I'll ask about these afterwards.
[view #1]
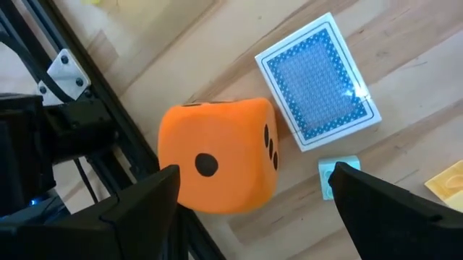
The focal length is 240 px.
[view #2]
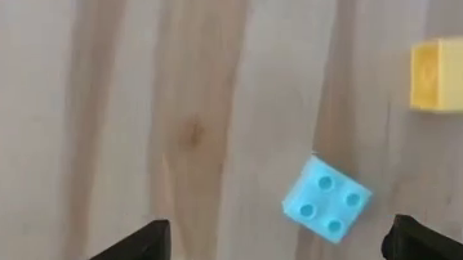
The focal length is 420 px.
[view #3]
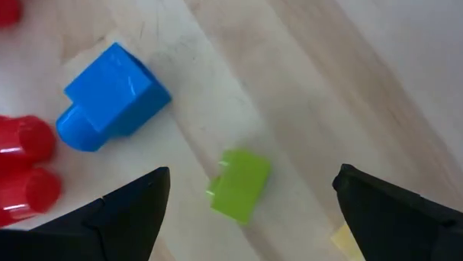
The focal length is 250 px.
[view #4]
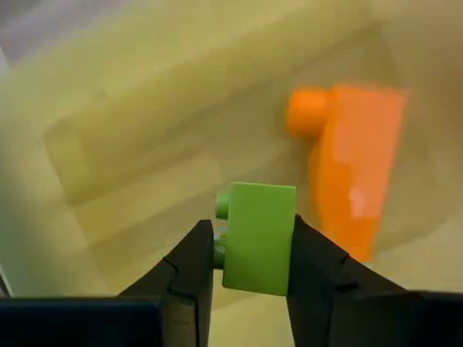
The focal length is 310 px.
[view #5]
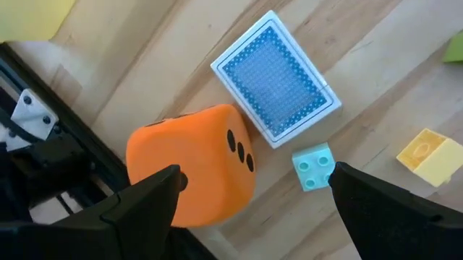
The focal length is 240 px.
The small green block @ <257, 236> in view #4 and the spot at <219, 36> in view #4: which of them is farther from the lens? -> the spot at <219, 36> in view #4
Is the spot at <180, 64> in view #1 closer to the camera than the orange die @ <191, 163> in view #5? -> no
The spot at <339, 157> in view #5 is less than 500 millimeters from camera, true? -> yes
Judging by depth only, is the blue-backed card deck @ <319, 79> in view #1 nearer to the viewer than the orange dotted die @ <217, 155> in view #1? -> no
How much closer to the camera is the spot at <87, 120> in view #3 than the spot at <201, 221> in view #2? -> 100 millimeters
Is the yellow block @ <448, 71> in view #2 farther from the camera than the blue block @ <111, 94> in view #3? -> yes
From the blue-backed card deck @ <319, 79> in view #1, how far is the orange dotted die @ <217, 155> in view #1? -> ~101 millimeters
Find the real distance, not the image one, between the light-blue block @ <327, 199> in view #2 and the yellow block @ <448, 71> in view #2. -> ~80 millimeters
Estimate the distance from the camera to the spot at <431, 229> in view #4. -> ~208 millimeters
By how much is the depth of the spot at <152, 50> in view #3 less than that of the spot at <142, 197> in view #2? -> 69 millimeters
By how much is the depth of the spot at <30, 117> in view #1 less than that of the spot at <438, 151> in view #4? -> 36 millimeters
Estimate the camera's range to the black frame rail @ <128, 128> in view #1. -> ~263 millimeters
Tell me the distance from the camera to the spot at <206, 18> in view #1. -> ~223 millimeters
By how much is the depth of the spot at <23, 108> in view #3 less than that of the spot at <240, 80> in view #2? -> 60 millimeters
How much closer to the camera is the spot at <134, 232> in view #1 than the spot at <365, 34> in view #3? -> 79 millimeters
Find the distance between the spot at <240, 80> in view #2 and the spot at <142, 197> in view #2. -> ~82 millimeters
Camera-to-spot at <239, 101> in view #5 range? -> ~200 millimeters
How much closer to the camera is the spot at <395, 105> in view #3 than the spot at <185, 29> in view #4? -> 58 millimeters
